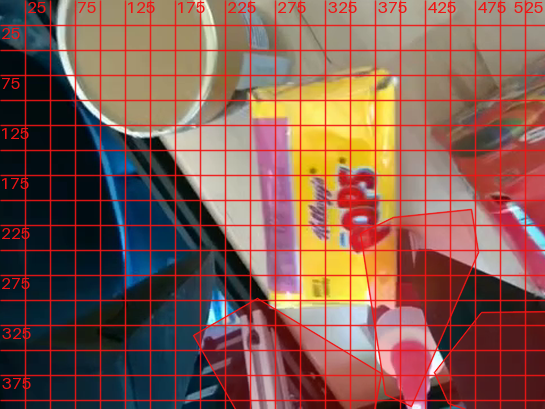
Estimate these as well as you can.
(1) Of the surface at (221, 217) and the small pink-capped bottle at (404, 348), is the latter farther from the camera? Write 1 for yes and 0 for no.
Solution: 0
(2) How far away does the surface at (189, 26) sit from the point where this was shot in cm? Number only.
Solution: 11.4
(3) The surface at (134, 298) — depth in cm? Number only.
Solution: 7.3
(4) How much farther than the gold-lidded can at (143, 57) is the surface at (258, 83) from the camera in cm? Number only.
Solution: 4.4
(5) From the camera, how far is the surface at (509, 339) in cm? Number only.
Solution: 6.7
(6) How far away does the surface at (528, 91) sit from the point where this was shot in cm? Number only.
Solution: 14.8
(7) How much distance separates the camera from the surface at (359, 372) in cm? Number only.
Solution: 26.6
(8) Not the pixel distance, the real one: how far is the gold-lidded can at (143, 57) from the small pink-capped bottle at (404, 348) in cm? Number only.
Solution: 13.8
